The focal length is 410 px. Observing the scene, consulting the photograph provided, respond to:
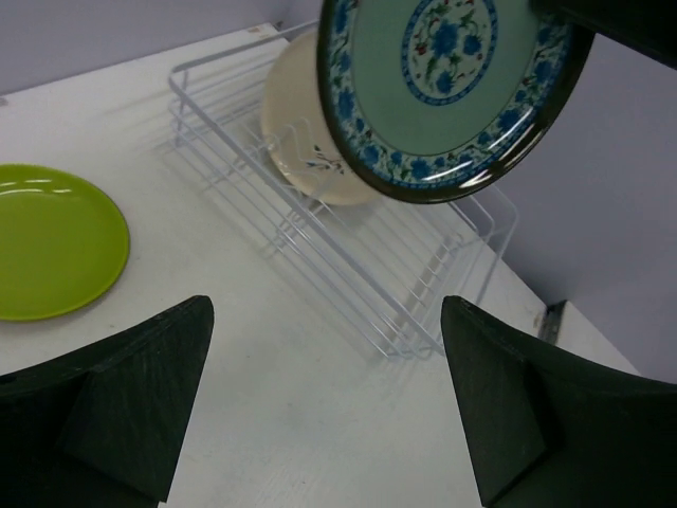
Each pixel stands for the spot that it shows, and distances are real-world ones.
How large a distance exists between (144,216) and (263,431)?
251 millimetres

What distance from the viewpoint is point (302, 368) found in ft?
1.46

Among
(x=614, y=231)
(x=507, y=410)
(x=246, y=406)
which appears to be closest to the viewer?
(x=507, y=410)

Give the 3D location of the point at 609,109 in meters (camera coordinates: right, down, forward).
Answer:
(0.378, -0.211, 0.574)

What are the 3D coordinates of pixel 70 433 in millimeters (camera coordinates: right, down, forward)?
(-48, 31, 73)

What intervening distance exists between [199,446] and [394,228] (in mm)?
394

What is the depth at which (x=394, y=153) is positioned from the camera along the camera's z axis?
0.22 m

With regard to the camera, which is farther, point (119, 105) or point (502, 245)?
point (502, 245)

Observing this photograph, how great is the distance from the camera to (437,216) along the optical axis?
69.2 cm

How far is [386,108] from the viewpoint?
0.21 m

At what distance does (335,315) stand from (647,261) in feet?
1.74

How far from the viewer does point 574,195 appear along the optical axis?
658mm

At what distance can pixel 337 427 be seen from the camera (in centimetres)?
43.4

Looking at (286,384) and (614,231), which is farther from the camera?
(614,231)

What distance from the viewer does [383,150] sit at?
21.8 cm

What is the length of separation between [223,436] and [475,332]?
0.33 m

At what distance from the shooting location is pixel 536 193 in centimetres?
68.6

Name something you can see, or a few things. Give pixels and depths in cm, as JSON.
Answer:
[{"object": "lime-green plate", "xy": [53, 255], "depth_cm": 36.0}]
